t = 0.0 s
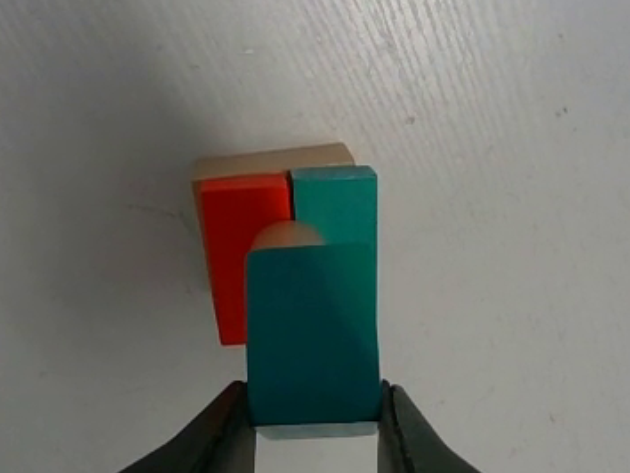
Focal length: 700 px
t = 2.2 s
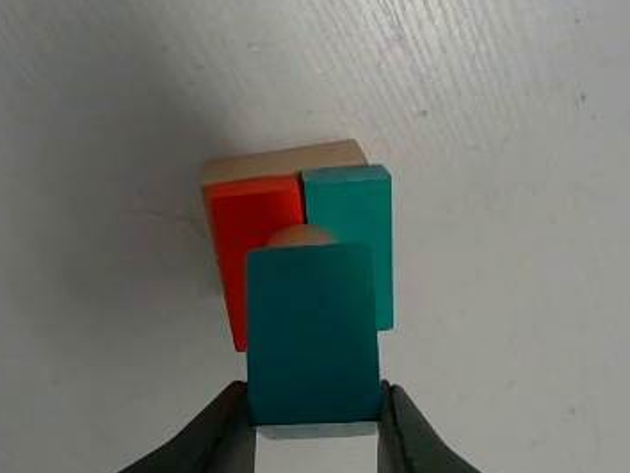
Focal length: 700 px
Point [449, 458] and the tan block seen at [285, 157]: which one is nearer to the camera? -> point [449, 458]
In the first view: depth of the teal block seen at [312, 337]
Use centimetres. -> 13.3
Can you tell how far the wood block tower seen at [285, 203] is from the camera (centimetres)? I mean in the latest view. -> 19.8
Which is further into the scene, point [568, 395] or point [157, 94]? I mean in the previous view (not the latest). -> point [568, 395]
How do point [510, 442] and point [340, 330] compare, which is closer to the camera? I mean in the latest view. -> point [340, 330]
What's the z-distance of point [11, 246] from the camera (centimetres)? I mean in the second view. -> 23.2
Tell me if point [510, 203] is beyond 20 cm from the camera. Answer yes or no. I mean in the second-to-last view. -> yes
